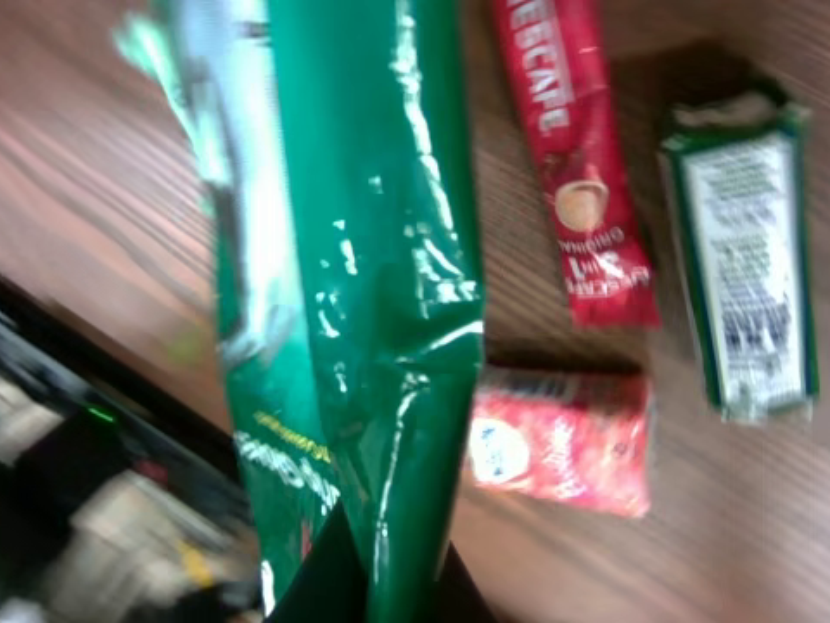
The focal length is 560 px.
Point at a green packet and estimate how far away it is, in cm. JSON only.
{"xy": [732, 146], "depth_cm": 13.8}
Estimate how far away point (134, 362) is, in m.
0.371
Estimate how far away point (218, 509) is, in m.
0.374
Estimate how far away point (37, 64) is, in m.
0.263
